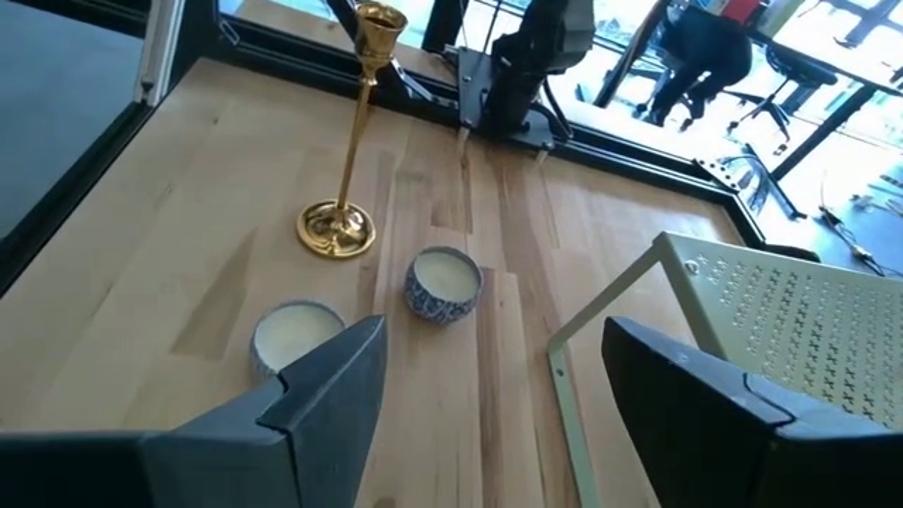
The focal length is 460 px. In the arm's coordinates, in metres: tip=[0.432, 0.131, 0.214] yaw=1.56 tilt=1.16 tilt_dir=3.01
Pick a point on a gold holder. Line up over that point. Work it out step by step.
Gold holder: pixel (336, 230)
Going straight down, the gripper lands: below the picture
Error right in the picture ≈ -0.066 m
Error up in the picture ≈ 0.223 m
Picture right, in the arm's axes = (cos(yaw), sin(yaw)) = (cos(1.56), sin(1.56)) = (0.011, 1.000)
Picture up, in the arm's axes = (-sin(yaw), cos(yaw)) = (-1.000, 0.011)
Move = error right × picture right + error up × picture up = -0.066 × (0.011, 1.000) + 0.223 × (-1.000, 0.011) = (-0.224, -0.064) m
Goal = tip + move = (0.432, 0.131) + (-0.224, -0.064) = (0.208, 0.067) m
Length of the move = √((-0.224)² + (-0.064)²) = 0.233 m
Already lined up (within 0.02 m)? 0.233 ≥ 0.02, so no
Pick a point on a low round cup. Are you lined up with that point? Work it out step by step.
Low round cup: pixel (440, 305)
Going straight down, the gripper lands: below the picture
Error right in the picture ≈ 0.024 m
Error up in the picture ≈ 0.156 m
Picture right, in the arm's axes = (cos(yaw), sin(yaw)) = (cos(1.56), sin(1.56)) = (0.011, 1.000)
Picture up, in the arm's axes = (-sin(yaw), cos(yaw)) = (-1.000, 0.011)
Move = error right × picture right + error up × picture up = 0.024 × (0.011, 1.000) + 0.156 × (-1.000, 0.011) = (-0.156, 0.026) m
Goal = tip + move = (0.432, 0.131) + (-0.156, 0.026) = (0.276, 0.157) m
Length of the move = √((-0.156)² + 0.026²) = 0.158 m
Lined up (within 0.02 m)? 0.158 ≥ 0.02, so no
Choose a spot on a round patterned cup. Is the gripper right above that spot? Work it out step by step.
Round patterned cup: pixel (302, 323)
Going straight down, the gripper lands: below the picture
Error right in the picture ≈ -0.069 m
Error up in the picture ≈ 0.118 m
Picture right, in the arm's axes = (cos(yaw), sin(yaw)) = (cos(1.56), sin(1.56)) = (0.011, 1.000)
Picture up, in the arm's axes = (-sin(yaw), cos(yaw)) = (-1.000, 0.011)
Move = error right × picture right + error up × picture up = -0.069 × (0.011, 1.000) + 0.118 × (-1.000, 0.011) = (-0.119, -0.068) m
Goal = tip + move = (0.432, 0.131) + (-0.119, -0.068) = (0.313, 0.063) m
Length of the move = √((-0.119)² + (-0.068)²) = 0.137 m
Lined up (within 0.02 m)? 0.137 ≥ 0.02, so no
